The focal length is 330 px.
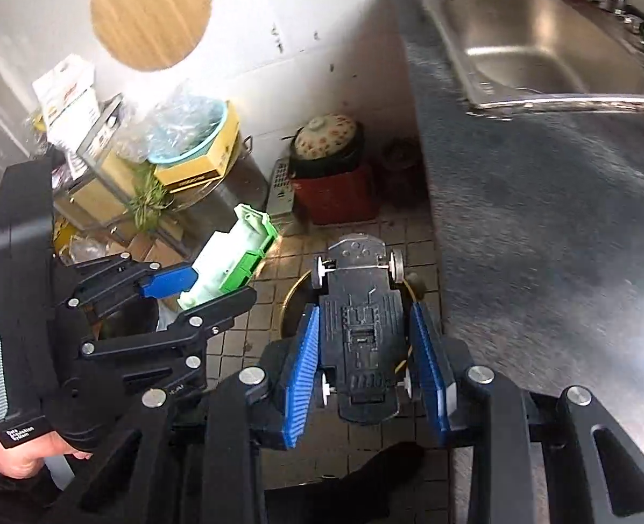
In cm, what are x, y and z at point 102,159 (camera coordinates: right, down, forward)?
(-85.4, -35.9, 100.9)

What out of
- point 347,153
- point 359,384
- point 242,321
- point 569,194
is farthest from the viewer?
point 242,321

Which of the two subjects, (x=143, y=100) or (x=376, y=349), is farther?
(x=143, y=100)

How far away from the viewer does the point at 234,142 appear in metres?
1.071

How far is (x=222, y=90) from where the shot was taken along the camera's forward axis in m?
1.053

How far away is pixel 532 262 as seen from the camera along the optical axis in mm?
221

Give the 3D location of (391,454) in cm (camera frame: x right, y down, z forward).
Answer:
(17.3, 53.9, 79.1)

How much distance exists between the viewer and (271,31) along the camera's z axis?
2.754 ft

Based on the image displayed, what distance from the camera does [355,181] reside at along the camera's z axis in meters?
1.060

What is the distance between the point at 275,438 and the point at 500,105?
1.225 ft

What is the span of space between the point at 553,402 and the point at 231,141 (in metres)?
1.142

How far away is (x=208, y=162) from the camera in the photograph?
0.952 m

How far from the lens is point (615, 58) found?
1.011 ft

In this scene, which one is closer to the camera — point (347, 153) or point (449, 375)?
point (449, 375)

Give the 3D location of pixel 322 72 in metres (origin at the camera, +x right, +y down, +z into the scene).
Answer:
(-0.016, -0.626, 0.973)

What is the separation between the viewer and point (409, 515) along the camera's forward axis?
719 mm

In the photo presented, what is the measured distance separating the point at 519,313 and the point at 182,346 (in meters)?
0.221

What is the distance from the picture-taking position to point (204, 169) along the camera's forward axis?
979 millimetres

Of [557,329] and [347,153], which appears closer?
[557,329]

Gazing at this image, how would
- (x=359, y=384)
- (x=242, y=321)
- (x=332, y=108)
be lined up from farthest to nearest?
1. (x=242, y=321)
2. (x=332, y=108)
3. (x=359, y=384)

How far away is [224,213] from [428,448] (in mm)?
1013

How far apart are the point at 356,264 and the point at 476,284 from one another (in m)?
0.148

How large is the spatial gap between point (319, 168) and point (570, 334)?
95.3cm
